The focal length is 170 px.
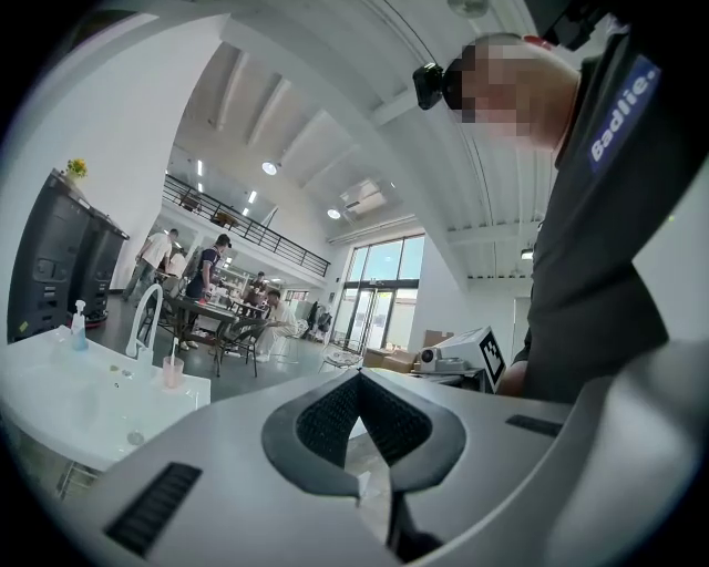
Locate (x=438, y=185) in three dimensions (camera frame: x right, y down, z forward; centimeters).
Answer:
(91.0, -110.4, 159.4)

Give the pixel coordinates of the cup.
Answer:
[172,372]

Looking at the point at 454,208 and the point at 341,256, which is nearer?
the point at 454,208

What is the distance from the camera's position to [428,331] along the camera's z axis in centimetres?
362.1

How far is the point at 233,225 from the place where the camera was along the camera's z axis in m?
4.942

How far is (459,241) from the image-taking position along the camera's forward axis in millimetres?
2114

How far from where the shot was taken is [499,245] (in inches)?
82.87

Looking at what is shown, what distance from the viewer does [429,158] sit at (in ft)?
4.364

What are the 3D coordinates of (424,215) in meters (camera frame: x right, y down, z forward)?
(0.807, -0.815, 1.807)

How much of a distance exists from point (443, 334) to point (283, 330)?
127.09 inches

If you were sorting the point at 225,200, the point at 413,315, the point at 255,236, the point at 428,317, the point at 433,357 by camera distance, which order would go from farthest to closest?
the point at 225,200 > the point at 255,236 > the point at 413,315 > the point at 428,317 > the point at 433,357

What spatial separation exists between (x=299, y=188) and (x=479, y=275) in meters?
7.127

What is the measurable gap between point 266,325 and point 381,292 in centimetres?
424.2

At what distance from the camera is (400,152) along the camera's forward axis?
1262 millimetres

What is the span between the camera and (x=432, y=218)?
1.816 m

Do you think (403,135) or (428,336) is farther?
(428,336)

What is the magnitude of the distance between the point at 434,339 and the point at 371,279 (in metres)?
3.171

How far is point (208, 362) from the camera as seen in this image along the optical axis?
1491 mm
